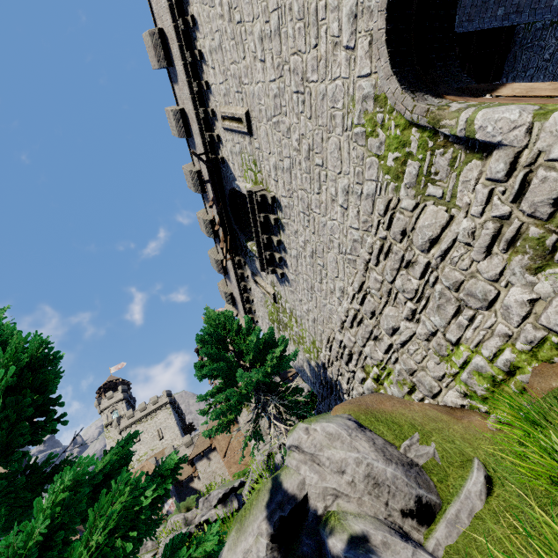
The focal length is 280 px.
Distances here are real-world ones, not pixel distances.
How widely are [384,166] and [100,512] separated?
22.8 ft

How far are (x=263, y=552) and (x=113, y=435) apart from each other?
2710 inches

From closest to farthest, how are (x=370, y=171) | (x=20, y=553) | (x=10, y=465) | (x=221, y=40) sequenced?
(x=20, y=553), (x=10, y=465), (x=370, y=171), (x=221, y=40)

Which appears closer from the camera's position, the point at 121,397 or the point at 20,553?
the point at 20,553

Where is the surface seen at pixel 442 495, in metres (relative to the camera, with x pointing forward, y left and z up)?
(4.32, -2.50, -3.31)

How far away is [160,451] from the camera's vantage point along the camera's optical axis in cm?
5232

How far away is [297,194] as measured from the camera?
954 cm

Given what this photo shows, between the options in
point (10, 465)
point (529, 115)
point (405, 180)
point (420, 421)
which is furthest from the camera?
point (405, 180)

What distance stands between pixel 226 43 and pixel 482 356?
11620 mm

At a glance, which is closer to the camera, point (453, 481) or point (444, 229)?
point (453, 481)

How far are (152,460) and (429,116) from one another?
186ft

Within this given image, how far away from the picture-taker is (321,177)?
8188 millimetres

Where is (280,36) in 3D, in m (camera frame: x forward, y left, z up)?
(7.28, -0.04, 6.29)

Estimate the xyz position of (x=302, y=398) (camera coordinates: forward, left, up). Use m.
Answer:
(11.76, -0.98, -4.97)

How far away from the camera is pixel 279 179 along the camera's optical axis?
10.1 meters

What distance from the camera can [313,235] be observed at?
977 cm

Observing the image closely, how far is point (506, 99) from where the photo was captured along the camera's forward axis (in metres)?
4.75

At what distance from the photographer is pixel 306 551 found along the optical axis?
14.9 ft

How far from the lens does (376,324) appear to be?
795 cm

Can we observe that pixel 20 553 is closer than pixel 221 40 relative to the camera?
Yes

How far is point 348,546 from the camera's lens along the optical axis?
149 inches

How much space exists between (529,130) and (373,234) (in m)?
3.64

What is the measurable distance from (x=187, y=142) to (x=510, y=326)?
53.5 ft
